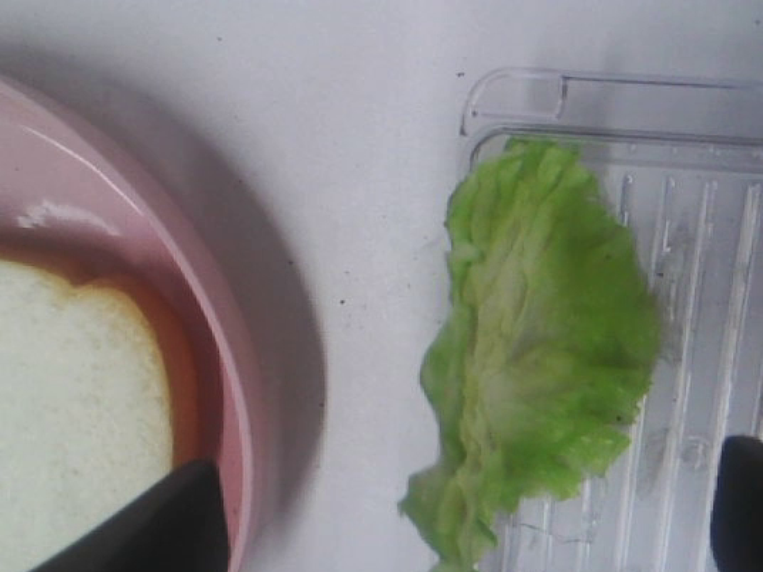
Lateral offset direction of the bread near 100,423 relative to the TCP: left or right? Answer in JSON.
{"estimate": "left"}
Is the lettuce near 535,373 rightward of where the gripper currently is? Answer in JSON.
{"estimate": true}
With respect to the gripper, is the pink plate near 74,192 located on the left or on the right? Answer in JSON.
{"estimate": "left"}
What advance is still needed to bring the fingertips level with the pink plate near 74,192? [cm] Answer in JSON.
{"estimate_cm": 10.8}
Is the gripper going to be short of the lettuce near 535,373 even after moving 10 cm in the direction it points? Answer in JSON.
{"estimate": false}
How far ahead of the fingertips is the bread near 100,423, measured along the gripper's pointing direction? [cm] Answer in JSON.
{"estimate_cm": 7.9}
